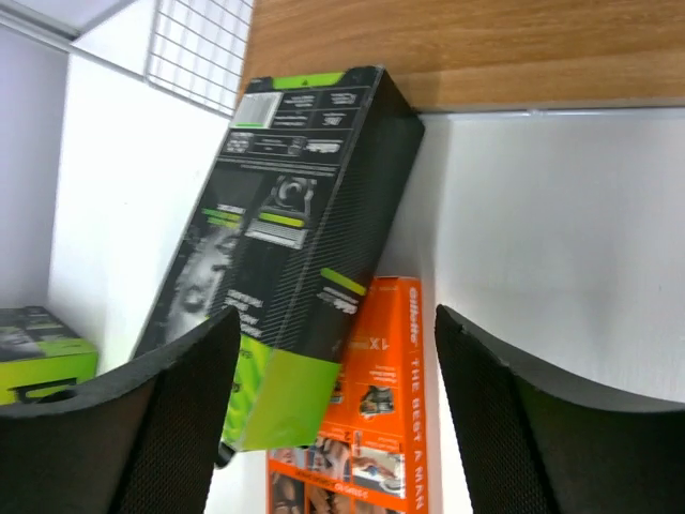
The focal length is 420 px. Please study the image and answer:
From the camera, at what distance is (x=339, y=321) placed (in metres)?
0.200

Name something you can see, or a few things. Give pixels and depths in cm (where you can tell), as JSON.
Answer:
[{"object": "bottom board", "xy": [482, 43], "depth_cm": 20.4}, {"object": "wire panel", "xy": [198, 43]}]

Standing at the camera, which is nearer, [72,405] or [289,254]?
[72,405]

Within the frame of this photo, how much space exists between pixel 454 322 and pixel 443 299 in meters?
0.097

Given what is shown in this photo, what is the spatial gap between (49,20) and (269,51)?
1.506 feet

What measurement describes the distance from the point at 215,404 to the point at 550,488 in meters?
0.088

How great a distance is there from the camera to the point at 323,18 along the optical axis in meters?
0.269

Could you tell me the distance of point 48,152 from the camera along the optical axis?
1.938 ft

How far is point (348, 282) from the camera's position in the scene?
202 mm

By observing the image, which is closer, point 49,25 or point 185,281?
point 185,281

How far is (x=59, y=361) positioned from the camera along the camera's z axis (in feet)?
1.391

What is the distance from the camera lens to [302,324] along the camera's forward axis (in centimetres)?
18.4

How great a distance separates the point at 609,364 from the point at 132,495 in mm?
181

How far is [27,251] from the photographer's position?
1.892 feet

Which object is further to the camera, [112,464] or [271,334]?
[271,334]

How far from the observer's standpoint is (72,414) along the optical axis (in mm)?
60

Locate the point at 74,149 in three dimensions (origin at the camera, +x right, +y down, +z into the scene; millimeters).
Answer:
(-344, -140, 535)

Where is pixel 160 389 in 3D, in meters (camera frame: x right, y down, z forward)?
(-0.037, 0.027, 0.085)
